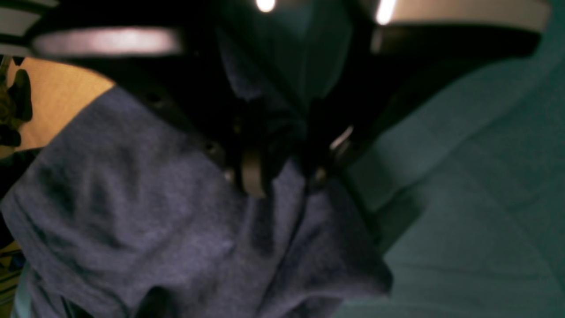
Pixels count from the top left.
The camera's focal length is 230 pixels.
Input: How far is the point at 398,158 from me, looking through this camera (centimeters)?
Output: 12.3 centimetres
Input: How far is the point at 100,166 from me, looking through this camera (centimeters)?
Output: 15.1 centimetres
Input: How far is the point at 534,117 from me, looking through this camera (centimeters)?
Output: 10.5 centimetres
